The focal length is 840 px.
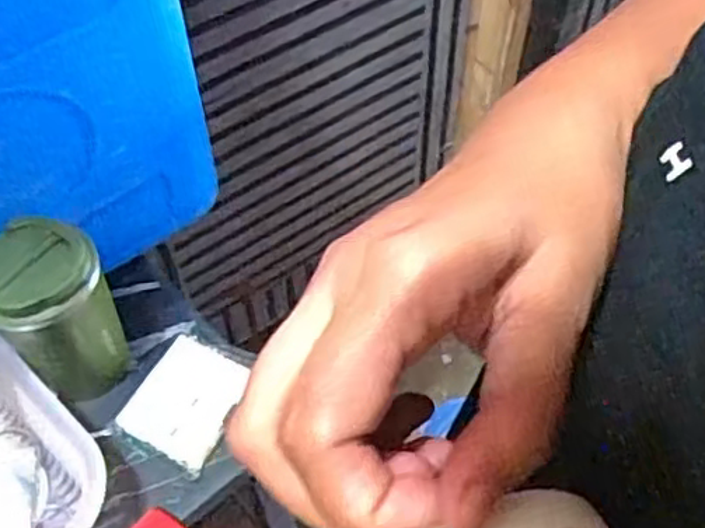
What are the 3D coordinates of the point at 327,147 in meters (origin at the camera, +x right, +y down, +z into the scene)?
(-0.037, -0.173, 1.254)

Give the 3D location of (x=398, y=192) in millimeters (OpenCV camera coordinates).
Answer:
(78, -121, 1420)

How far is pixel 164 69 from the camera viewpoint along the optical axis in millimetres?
631

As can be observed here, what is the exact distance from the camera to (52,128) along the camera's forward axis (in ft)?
1.880

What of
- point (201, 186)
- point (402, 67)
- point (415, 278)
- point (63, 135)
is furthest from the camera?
point (402, 67)

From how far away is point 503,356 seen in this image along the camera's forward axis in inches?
7.61

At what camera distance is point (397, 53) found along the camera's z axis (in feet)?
3.896

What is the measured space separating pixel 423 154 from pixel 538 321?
1.210 m

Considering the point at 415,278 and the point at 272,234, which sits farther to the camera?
the point at 272,234

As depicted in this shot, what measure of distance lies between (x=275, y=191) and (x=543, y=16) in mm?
451

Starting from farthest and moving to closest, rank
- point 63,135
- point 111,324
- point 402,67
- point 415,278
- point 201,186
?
point 402,67 → point 201,186 → point 111,324 → point 63,135 → point 415,278

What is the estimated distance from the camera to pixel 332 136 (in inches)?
48.85

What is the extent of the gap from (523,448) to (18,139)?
18.79 inches

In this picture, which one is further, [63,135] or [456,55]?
[456,55]

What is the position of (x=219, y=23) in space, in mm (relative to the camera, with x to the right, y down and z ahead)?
(-87, -158, 553)

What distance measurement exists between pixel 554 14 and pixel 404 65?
22.3cm

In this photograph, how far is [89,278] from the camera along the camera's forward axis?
585 millimetres

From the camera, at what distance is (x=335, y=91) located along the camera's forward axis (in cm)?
116.5

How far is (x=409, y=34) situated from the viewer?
117.0 cm

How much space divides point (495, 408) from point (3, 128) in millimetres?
463

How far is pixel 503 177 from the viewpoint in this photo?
211 millimetres

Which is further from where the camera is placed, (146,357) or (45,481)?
(146,357)
